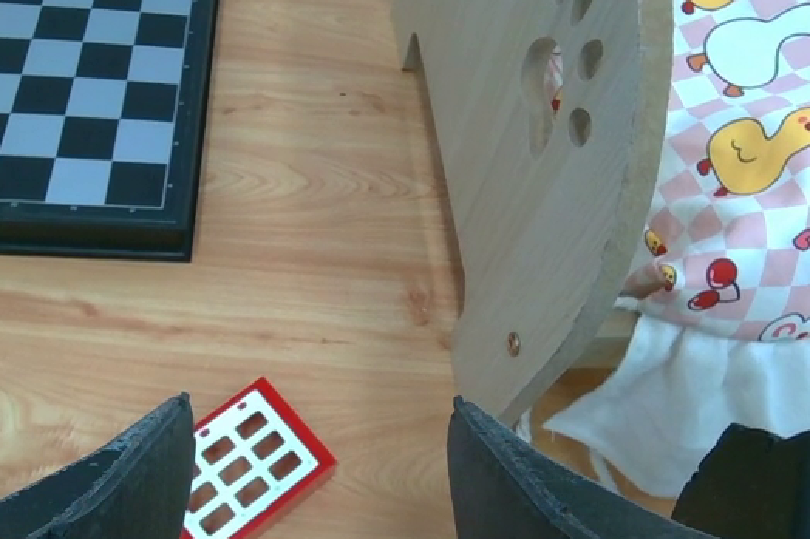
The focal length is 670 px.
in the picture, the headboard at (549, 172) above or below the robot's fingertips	above
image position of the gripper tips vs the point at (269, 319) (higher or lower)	lower
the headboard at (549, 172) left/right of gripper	right
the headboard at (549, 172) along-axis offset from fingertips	15 centimeters
